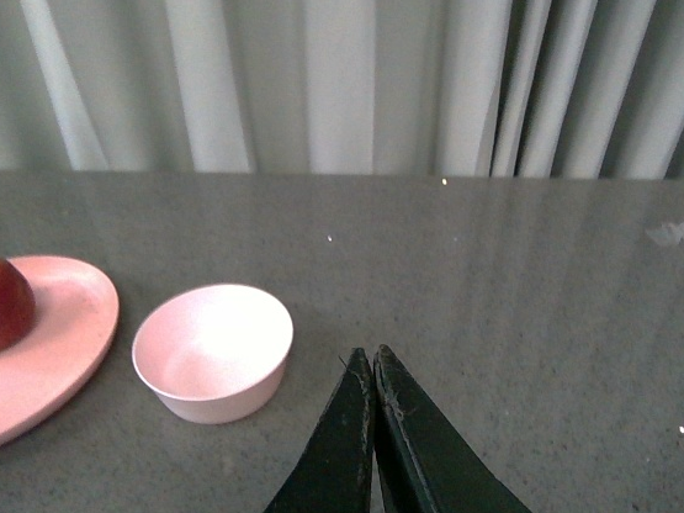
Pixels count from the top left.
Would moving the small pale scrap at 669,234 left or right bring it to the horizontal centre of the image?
Left.

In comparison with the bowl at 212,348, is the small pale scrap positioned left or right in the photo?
Right.

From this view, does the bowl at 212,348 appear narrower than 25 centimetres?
Yes.

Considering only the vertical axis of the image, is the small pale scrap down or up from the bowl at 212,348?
Up.

